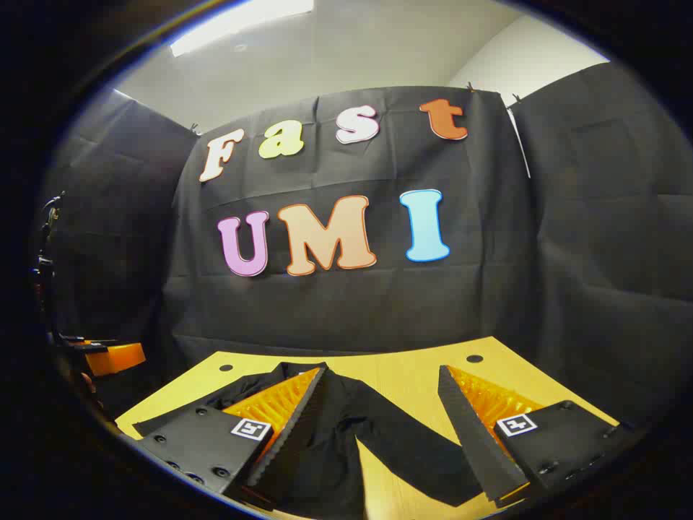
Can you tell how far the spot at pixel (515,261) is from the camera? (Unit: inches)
29.0 inches.
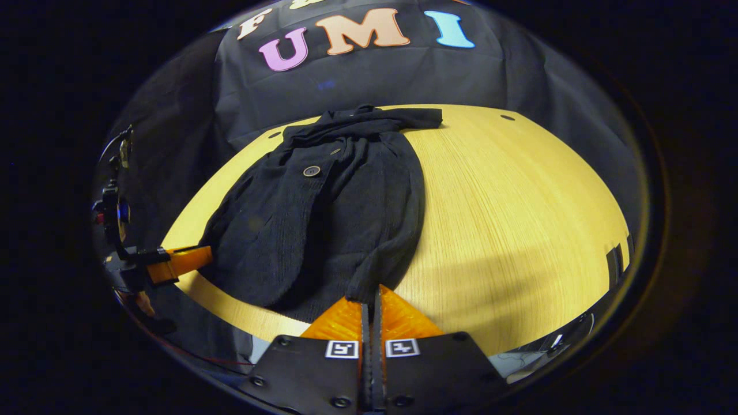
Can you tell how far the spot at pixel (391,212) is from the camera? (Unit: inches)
7.7 inches.
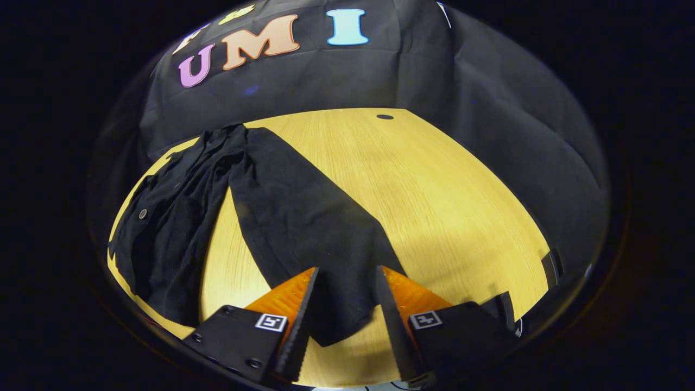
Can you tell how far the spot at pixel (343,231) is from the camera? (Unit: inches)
6.8 inches.
